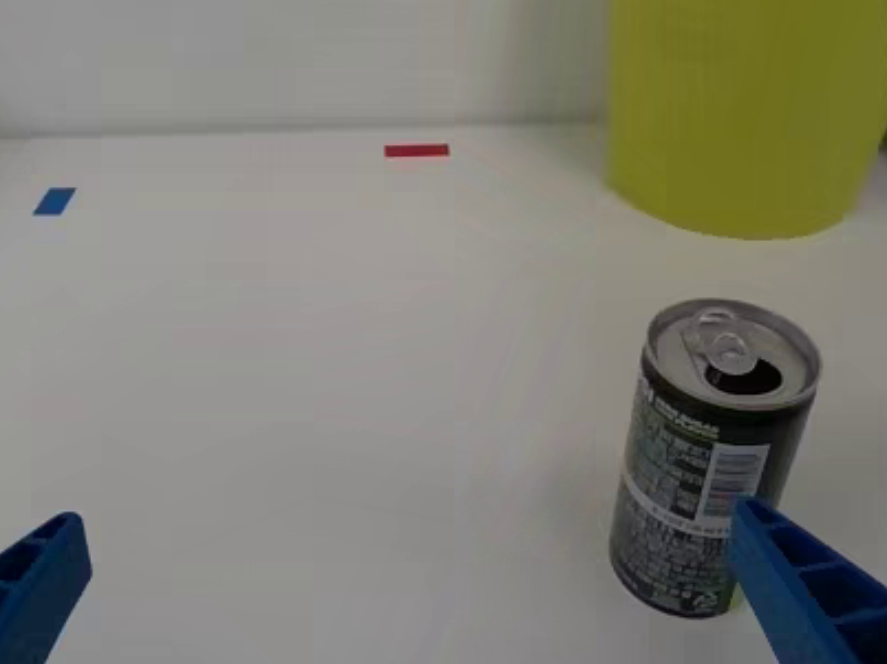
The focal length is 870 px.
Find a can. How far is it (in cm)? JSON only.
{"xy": [709, 457], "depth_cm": 25.8}
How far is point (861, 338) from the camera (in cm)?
43.1
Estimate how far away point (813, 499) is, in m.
0.344
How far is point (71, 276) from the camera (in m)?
0.492
